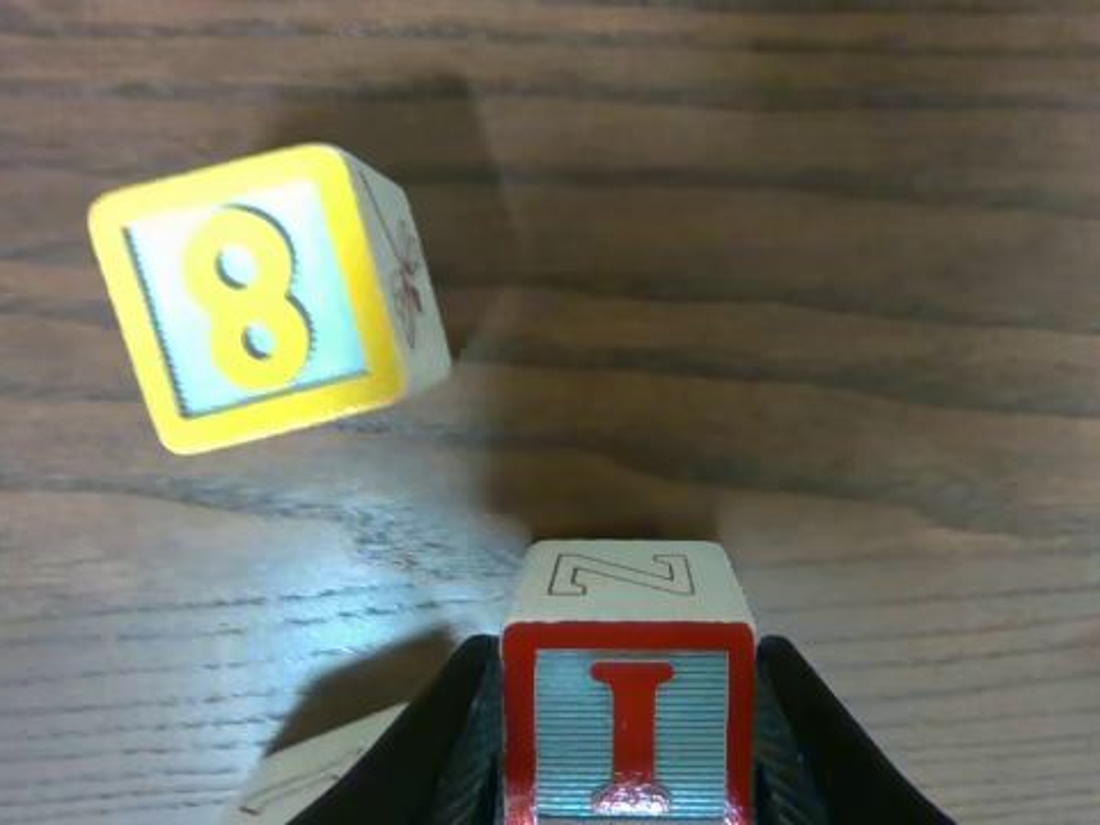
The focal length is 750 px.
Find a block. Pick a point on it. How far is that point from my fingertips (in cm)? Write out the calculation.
Where the fingertips would meet: pixel (612, 677), depth ≈ 9.5 cm
Block: pixel (260, 248), depth ≈ 8.2 cm
Forward = object depth - fingertip depth = 8.2 - 9.5 = -1.3 cm
Right of the fingertips ≈ -3.9 cm
Down from the fingertips ≈ -5.2 cm
Straight-line distance = √(forward² + right² + down²) = √((-1.3)² + (-3.9)² + (-5.2)²) = 6.6 cm
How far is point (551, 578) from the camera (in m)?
0.10
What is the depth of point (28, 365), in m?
0.11
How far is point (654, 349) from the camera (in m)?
0.12
